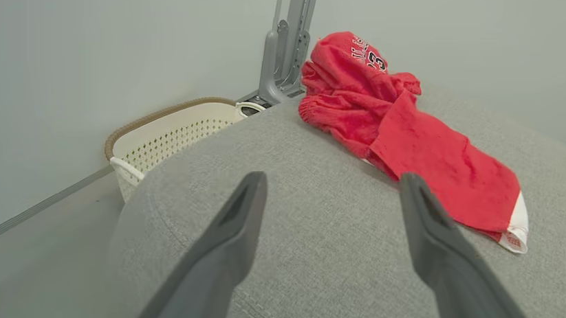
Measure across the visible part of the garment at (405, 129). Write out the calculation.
Actual size ≈ 25.8 cm
Opposite edges: (306, 62), (526, 212)
Size in pixels = √((526 - 306)² + (212 - 62)²) = 266 px
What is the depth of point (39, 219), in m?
0.54
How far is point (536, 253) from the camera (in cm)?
26.7
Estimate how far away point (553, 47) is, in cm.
69.7
